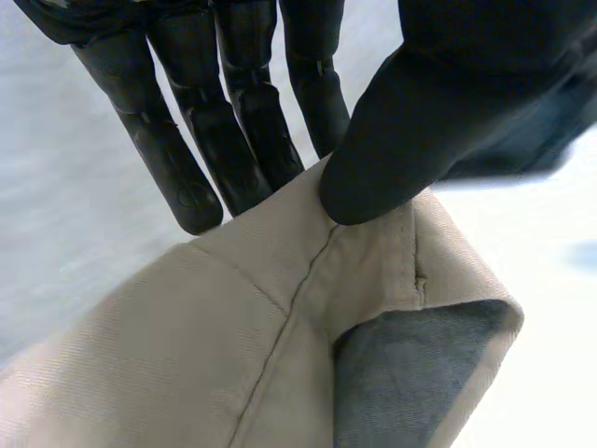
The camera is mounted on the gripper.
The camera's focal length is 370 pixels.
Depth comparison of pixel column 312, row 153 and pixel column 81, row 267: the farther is pixel column 312, row 153.
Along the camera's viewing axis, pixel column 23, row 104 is 18.8 in out.
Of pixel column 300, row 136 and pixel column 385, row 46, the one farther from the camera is pixel column 385, row 46.
